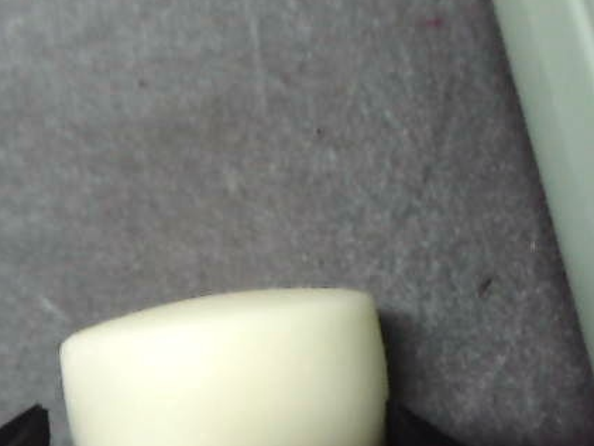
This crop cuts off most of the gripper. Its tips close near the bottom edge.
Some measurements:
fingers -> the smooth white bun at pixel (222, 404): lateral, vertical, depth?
Right by 1 mm; up by 17 mm; back by 18 mm

